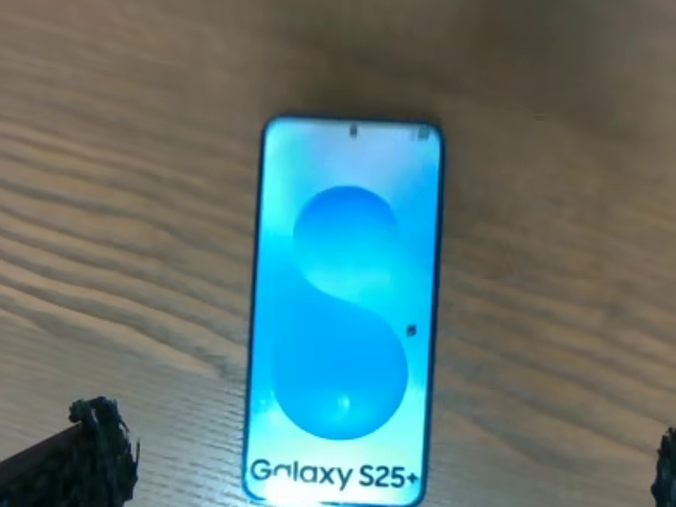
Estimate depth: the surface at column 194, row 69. The depth is 244 millimetres.
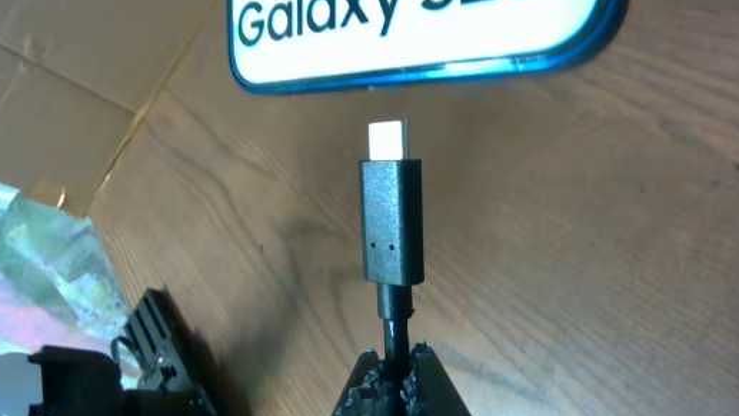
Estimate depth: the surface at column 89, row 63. The depth is 786 millimetres.
